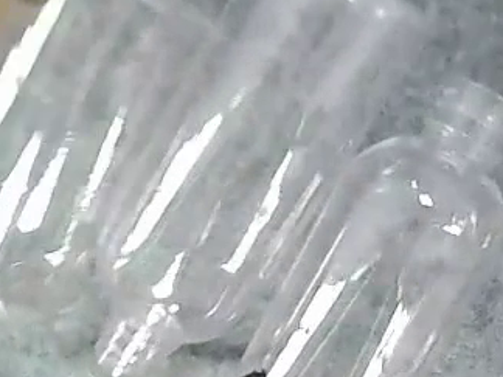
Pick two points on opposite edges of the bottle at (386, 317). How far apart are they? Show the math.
Actual span ≈ 4.5 cm
Opposite edges: (293, 267), (440, 347)
Span in the image = √((440 − 293)² + (347 − 267)²) = 167 px
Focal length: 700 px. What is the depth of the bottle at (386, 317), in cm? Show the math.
Depth = focal length × actual span / span in the image = 700 × 4.5 / 167 = 18.9 cm
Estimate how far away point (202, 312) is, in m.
0.194
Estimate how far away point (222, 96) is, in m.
0.184
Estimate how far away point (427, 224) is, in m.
0.182
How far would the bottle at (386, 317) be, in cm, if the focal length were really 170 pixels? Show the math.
Depth = focal length × actual span / span in the image = 170 × 4.5 / 167 = 4.6 cm
